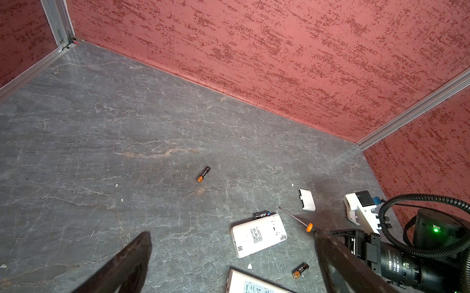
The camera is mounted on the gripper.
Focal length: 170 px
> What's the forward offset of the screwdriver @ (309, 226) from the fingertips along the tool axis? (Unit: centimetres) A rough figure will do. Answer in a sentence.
Along the gripper's pointing direction, the screwdriver @ (309, 226) lies ahead of the fingertips by 20 centimeters.
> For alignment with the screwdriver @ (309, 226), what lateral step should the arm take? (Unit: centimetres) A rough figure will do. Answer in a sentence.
I need to move sideways to line up with the screwdriver @ (309, 226), and the move is 18 centimeters right.
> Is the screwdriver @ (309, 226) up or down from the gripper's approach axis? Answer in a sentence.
To aim directly at the screwdriver @ (309, 226), the end effector must shift, in its own frame, down.
